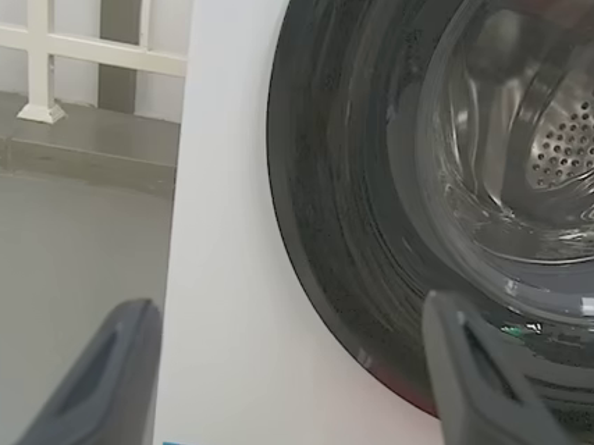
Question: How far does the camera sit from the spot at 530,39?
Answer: around 428 mm

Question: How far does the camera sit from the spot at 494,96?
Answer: around 448 mm

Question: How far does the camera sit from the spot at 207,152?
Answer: around 438 mm

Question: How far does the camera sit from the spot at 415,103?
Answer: around 425 mm

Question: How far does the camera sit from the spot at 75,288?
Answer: around 930 mm

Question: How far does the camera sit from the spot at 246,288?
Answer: around 484 mm

